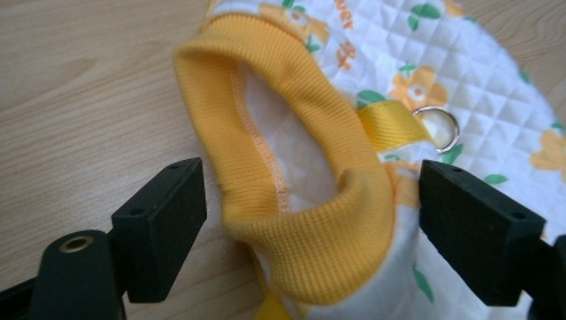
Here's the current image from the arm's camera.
**How much farther into the scene does the spot at pixel <96, 19> lie than the spot at pixel <7, 172>? Measure in centimetres. Number only.**
3.8

**How much farther into the scene does the spot at pixel <122, 171> lie than the spot at pixel <310, 224>? Measure in centimetres. Number only.**
5.6

**what depth is the yellow ribbed cuff at <301, 174> at
Measure in centimetres. Number only.**
11.4

**Distance from the spot at pixel <122, 171> to the yellow ribbed cuff at <301, 174>? Measure in centimetres. Number only.**
7.8

**What's the camera depth reading for the spot at pixel <264, 15>? Measure in centimetres. Number only.**
11.4

**What distance is there between the spot at pixel <259, 131> and the spot at pixel <96, 19>? Measure in centimetres. Number only.**
11.9

**I'd like to know the distance between the spot at pixel <264, 15> and the spot at pixel <7, 172>. Measure in centimetres. Number only.**
12.4

